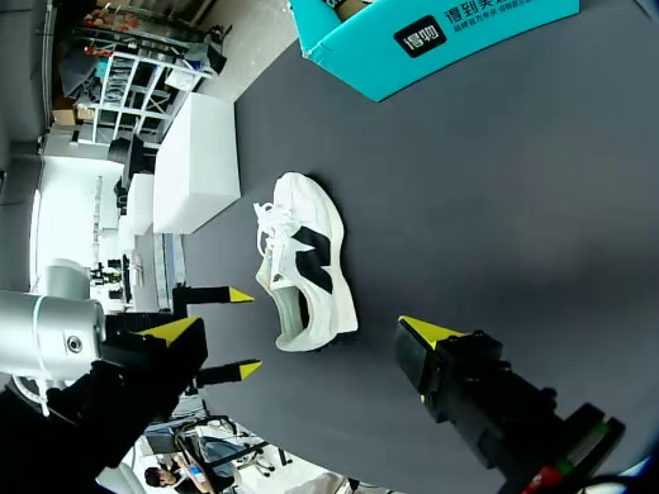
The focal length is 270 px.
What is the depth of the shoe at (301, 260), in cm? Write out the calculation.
Actual size ≈ 11.7 cm
Edge pixels: (262, 267), (338, 255)
Size in pixels = sqrt((338 - 262)^2 + (267 - 255)^2) = 77 px
Depth = focal length * actual size / size in pixels = 270 * 11.7 / 77 = 41.0 cm
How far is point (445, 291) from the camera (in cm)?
29.2
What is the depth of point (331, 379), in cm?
41.5
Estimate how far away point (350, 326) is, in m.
0.368
